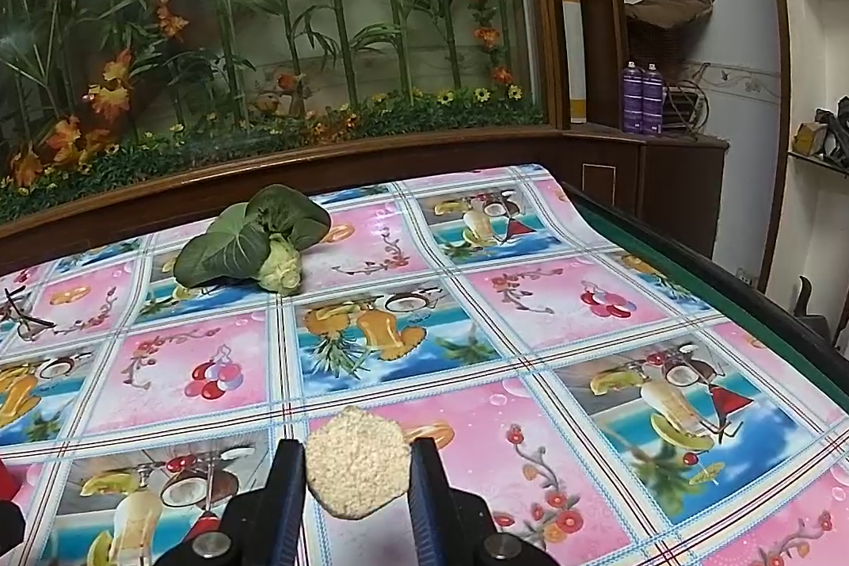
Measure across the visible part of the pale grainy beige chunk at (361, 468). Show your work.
Physical size ≈ 2.6 cm
Endpoints: (331, 419), (383, 504)
Apparent size = √((383 − 331)² + (504 − 419)²) = 100 px
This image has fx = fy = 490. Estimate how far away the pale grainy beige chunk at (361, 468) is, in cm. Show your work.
Distance from the camera = focal length × physical size ÷ apparent size = 490 × 2.6 ÷ 100 = 12.7 cm
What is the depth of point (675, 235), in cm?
121.7
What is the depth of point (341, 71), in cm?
114.3
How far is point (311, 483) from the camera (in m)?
0.119
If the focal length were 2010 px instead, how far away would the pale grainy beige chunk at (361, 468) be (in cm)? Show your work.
Distance from the camera = focal length × physical size ÷ apparent size = 2010 × 2.6 ÷ 100 = 52.3 cm
